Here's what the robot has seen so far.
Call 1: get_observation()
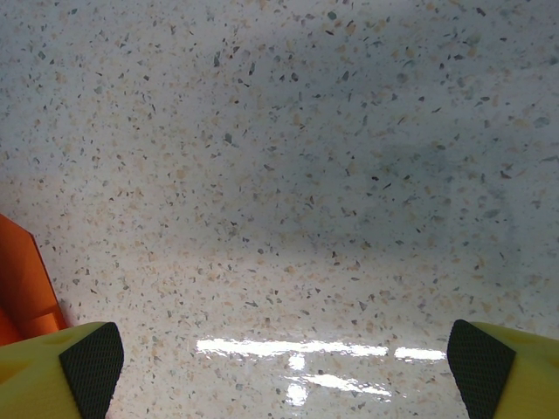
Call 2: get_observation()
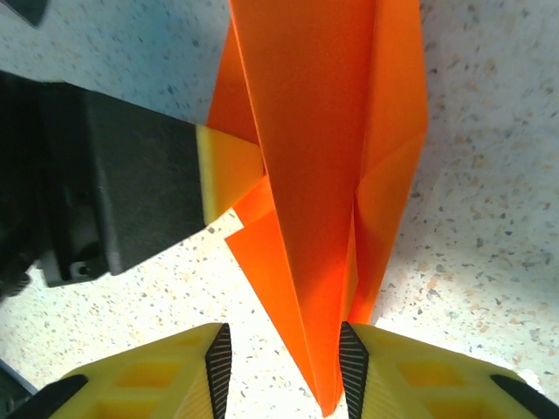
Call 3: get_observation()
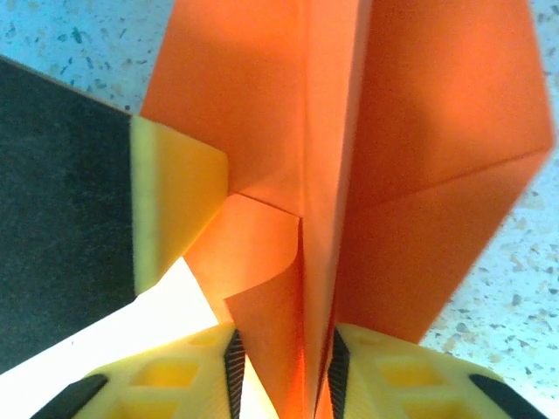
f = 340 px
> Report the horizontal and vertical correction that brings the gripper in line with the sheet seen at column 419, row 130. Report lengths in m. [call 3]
Roughly 0.034 m right and 0.053 m up.
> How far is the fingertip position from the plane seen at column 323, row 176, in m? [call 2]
Around 0.052 m to the plane seen at column 323, row 176.
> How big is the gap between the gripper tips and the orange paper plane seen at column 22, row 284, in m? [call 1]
I estimate 0.166 m.
